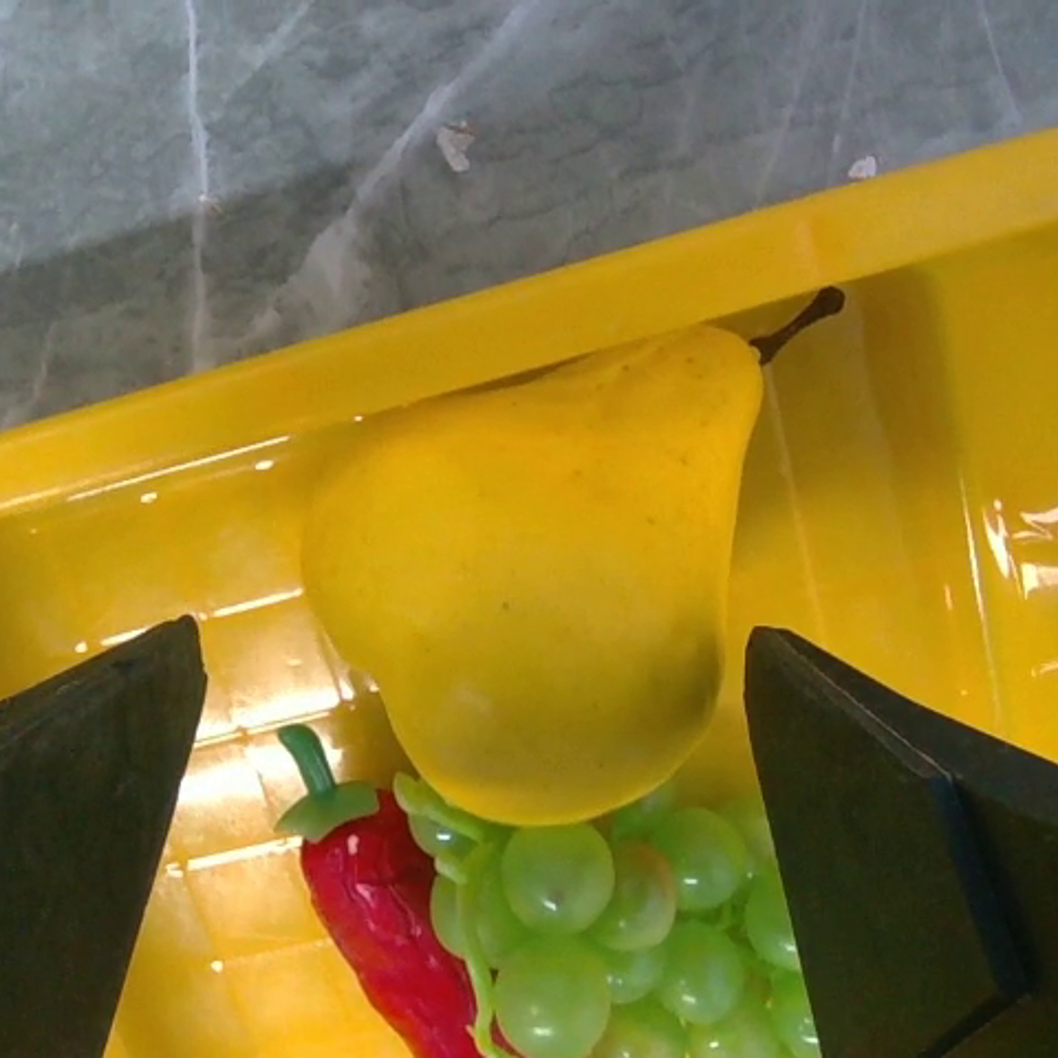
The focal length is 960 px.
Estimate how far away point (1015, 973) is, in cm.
7.0
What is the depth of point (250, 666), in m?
0.21
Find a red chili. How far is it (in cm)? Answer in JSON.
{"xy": [386, 929], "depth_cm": 18.8}
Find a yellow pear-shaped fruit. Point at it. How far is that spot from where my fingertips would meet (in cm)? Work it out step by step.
Where the fingertips would meet: pixel (473, 645), depth ≈ 14.9 cm
Yellow pear-shaped fruit: pixel (532, 574), depth ≈ 13.1 cm
Ahead = object depth − fingertip depth = 13.1 − 14.9 = -1.8 cm
Right of the fingertips ≈ 0.9 cm
Down from the fingertips ≈ -1.2 cm
Straight-line distance = √(ahead² + right² + down²) = √((-1.8)² + 0.9² + (-1.2)²) = 2.3 cm
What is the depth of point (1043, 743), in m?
0.19
